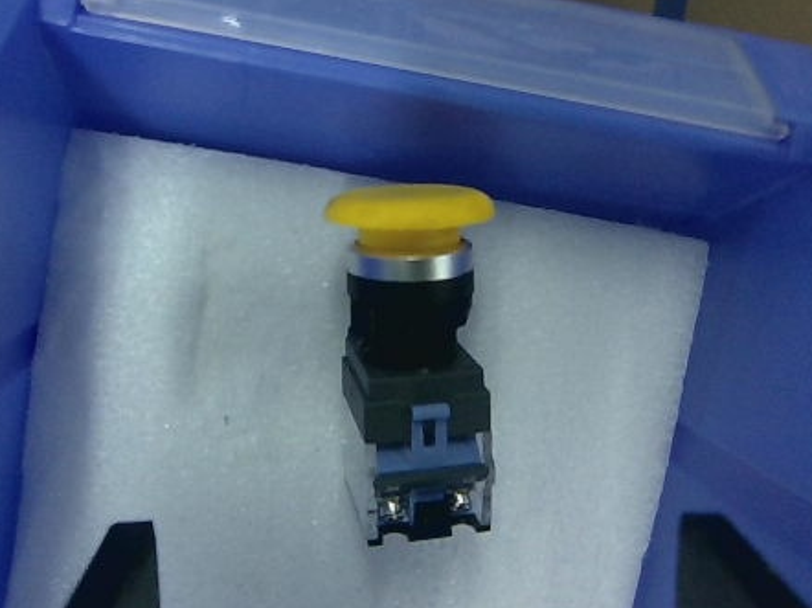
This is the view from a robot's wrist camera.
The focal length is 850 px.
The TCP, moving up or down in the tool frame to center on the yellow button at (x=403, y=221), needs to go 57 mm up.
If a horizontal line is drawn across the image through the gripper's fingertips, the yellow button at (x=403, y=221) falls above it.
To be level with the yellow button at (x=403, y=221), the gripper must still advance 31 mm.
